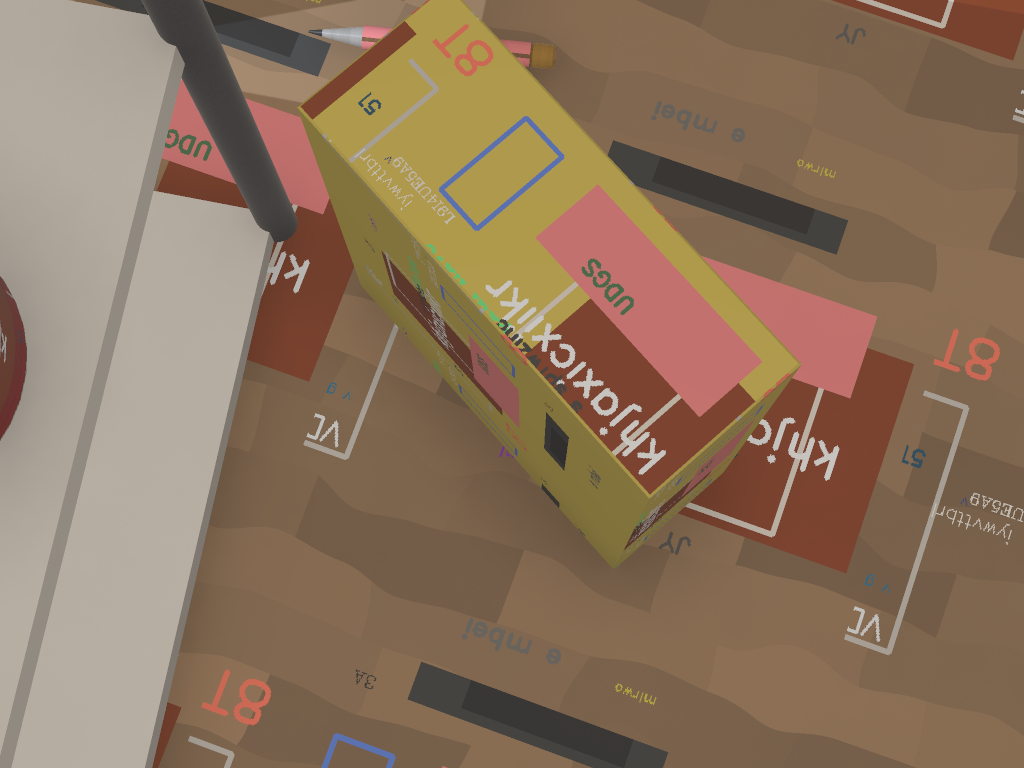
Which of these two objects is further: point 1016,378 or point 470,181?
point 1016,378

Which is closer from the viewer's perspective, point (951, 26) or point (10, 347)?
point (10, 347)

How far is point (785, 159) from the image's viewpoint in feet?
2.490

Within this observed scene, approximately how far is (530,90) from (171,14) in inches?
4.22

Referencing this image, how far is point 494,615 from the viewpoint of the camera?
72.2 centimetres

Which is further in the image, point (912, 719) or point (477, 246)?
point (912, 719)

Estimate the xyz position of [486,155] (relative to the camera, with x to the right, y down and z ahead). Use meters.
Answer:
(-0.008, -0.068, 0.535)

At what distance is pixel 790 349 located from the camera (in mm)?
743

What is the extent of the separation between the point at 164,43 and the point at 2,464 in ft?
0.442

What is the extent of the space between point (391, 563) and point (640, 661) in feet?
0.352

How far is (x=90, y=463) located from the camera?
2.366ft

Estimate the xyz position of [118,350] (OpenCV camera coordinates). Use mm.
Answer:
(-160, -14, 730)

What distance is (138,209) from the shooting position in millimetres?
536

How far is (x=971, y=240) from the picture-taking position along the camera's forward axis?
0.751m

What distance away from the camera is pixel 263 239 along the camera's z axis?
2.425ft

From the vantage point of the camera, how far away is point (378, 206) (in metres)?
0.546

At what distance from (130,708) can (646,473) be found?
283mm
